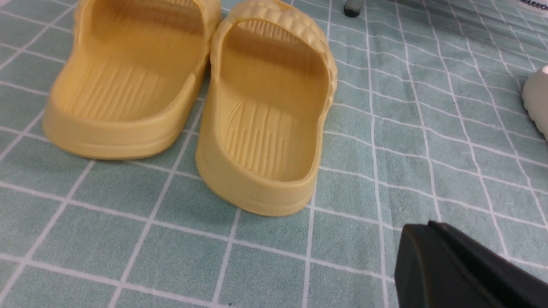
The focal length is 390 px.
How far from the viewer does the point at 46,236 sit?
0.669ft

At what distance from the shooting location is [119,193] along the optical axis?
232mm

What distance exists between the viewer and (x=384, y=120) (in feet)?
1.134

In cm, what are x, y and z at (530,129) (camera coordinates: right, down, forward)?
(26.0, -3.0, 39.6)

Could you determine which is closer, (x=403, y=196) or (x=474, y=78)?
(x=403, y=196)

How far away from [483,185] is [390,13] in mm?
296

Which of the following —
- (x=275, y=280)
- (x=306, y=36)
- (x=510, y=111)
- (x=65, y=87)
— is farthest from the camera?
(x=510, y=111)

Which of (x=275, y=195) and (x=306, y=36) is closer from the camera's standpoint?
(x=275, y=195)

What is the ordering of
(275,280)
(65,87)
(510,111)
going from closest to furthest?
(275,280), (65,87), (510,111)

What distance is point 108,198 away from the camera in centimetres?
22.8

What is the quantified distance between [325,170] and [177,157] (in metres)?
0.106

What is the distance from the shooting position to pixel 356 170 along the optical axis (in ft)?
0.962

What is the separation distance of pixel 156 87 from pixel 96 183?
3.38 inches

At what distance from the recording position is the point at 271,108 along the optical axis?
29.9 centimetres

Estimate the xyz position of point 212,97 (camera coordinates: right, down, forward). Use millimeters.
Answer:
(-45, -43, 273)

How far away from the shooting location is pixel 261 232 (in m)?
0.237

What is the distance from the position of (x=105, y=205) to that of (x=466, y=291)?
0.648 feet

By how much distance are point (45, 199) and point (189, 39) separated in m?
0.182

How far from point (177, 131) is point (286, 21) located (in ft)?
0.367

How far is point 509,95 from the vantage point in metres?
0.436

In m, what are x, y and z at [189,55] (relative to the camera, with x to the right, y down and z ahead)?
(-0.071, -0.086, 0.320)

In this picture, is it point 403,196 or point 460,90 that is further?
point 460,90

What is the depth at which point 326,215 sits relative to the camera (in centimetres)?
25.6
